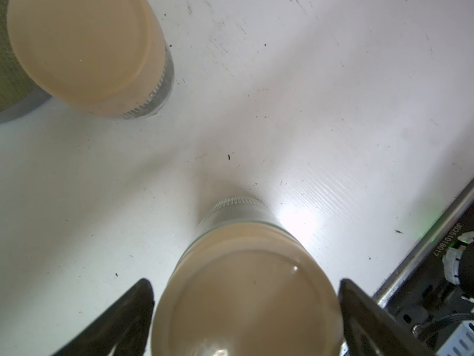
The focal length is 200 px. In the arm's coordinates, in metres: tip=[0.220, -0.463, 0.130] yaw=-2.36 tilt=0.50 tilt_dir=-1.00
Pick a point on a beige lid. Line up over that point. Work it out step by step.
Beige lid: at (89, 47)
Spot straight below the gripper: (233, 231)
Offset right in the image: about -0.090 m
Offset up in the image: about 0.123 m
Image right, in the arm's axes = (cos(yaw), sin(yaw)) = (cos(-2.36), sin(-2.36)) = (-0.710, -0.704)
Image up, in the arm's axes = (-sin(yaw), cos(yaw)) = (0.704, -0.710)
Move = offset right * image right + offset up * image up = -0.090 * (-0.710, -0.704) + 0.123 * (0.704, -0.710) = (0.150, -0.024) m
New position = tip + move = (0.220, -0.463) + (0.150, -0.024) = (0.370, -0.487) m
Distance to move = sqrt(0.150^2 + (-0.024)^2) = 0.152 m
Already lined up (within 0.02 m)? 0.152 >= 0.02, so no
